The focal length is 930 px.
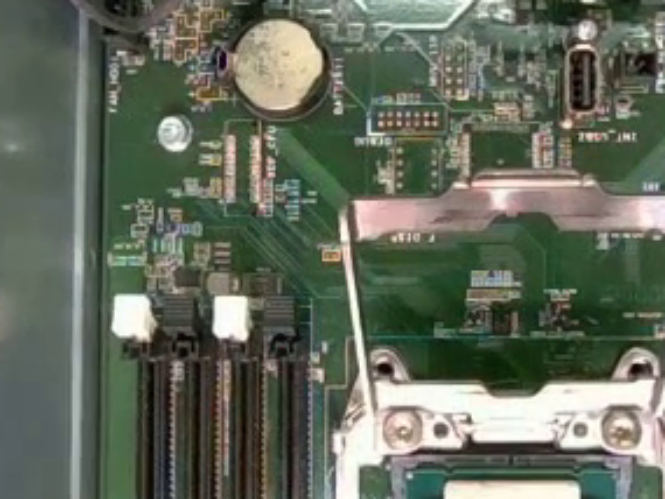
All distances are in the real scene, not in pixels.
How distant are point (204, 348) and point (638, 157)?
0.102m

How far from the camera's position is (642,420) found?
189mm

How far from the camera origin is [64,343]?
0.661 ft

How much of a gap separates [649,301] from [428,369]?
0.166ft

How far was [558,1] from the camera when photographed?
0.656 feet

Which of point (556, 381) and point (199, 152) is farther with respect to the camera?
point (199, 152)

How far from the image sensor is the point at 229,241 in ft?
0.684

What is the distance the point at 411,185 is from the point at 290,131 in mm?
29

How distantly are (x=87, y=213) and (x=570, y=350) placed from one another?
0.109 meters

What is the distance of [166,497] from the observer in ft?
0.674

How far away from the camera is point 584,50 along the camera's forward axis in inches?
7.38

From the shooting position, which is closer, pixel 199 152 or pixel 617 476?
pixel 617 476

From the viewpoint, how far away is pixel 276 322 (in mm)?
189

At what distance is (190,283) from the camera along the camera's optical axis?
0.209 meters

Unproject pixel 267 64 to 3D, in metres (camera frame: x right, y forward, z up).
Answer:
(-0.014, 0.203, 0.040)

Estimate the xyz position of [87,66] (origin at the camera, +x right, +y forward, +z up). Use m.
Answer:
(-0.053, 0.209, 0.040)

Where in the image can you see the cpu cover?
[523, 218]
